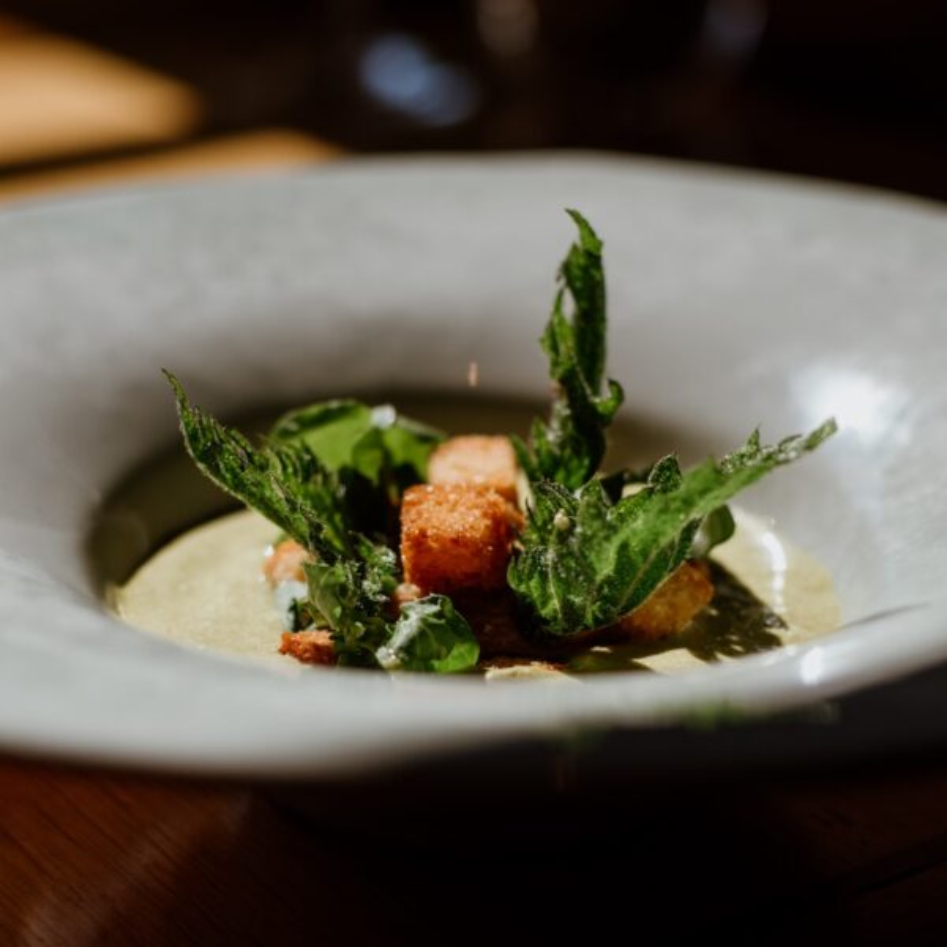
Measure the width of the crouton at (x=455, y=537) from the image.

0.6in

